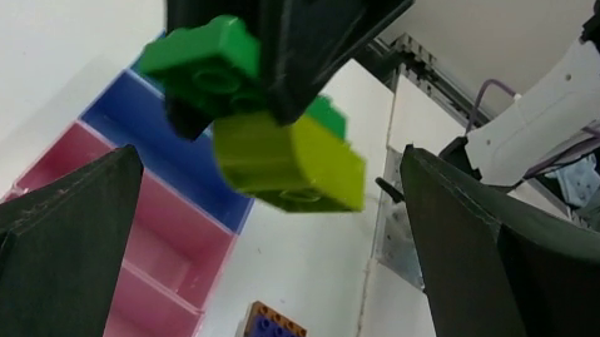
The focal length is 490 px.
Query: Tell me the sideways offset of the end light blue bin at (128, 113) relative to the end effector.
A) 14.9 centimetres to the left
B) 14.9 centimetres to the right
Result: A
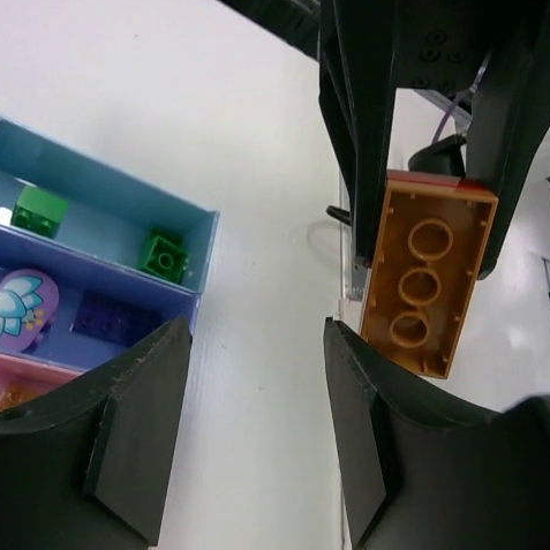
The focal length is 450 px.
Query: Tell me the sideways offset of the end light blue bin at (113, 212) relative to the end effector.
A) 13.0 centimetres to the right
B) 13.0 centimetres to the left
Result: B
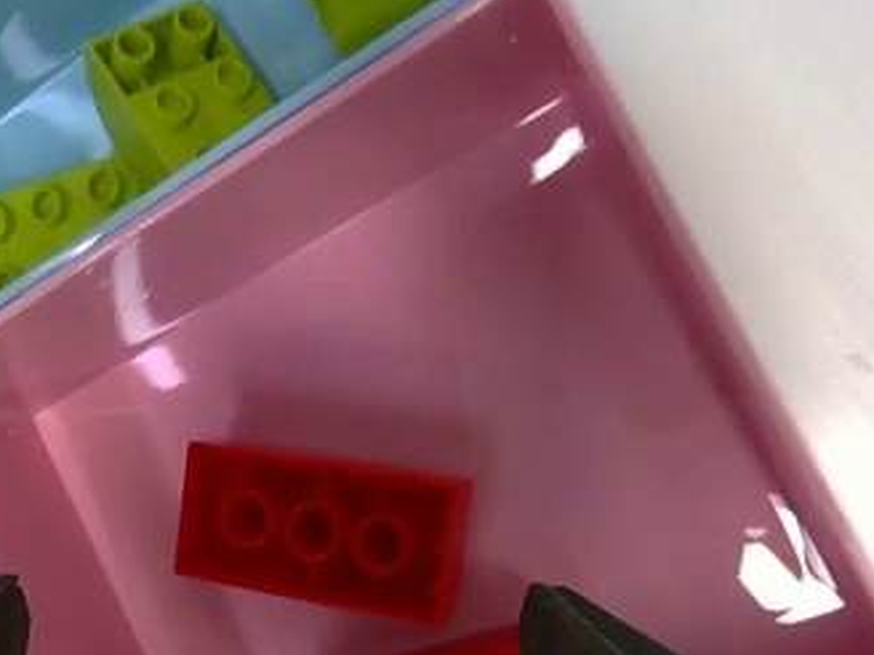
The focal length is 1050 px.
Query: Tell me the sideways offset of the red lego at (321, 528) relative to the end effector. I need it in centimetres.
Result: 1.2 centimetres to the right.
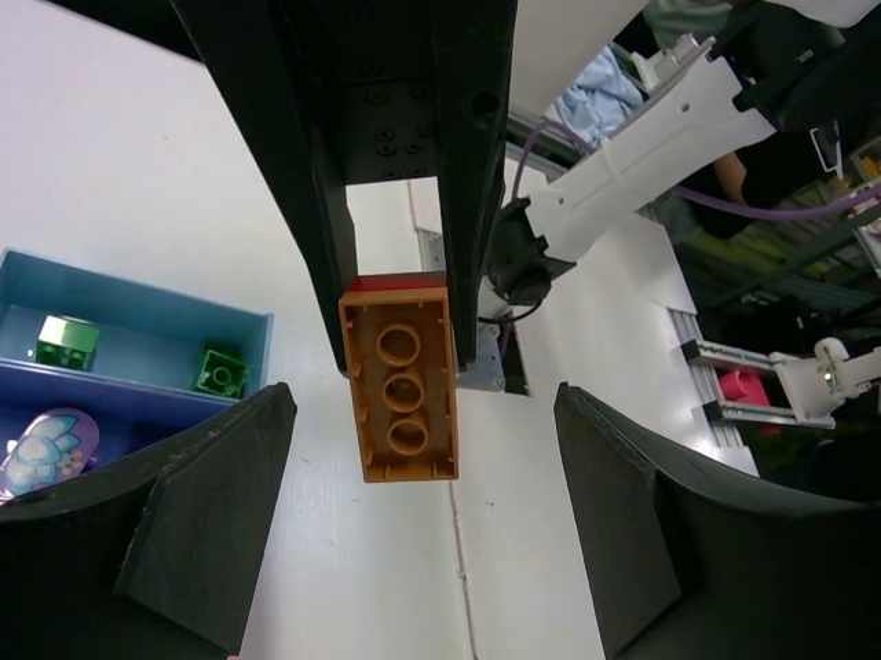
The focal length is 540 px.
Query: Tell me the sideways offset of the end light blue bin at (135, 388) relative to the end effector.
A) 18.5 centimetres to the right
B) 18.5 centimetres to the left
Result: B
